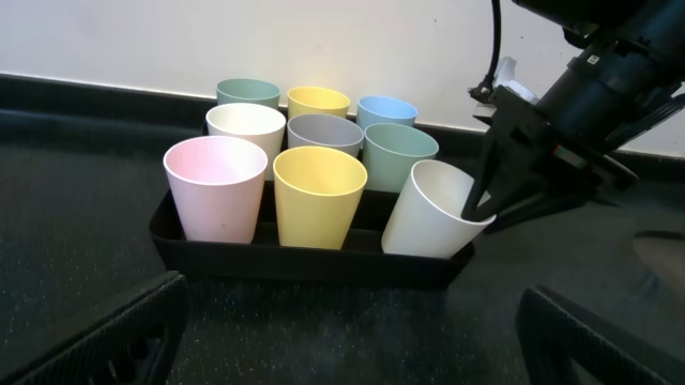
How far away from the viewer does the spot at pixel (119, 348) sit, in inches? Around 2.9 in.
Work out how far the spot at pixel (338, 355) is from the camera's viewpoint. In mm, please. Around 238 mm.
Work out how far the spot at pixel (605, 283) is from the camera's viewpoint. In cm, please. Around 34.7 cm.
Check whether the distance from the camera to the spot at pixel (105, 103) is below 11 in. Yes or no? No.
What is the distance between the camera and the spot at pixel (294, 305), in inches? Around 10.5 in.
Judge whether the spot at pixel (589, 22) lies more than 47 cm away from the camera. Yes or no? No.
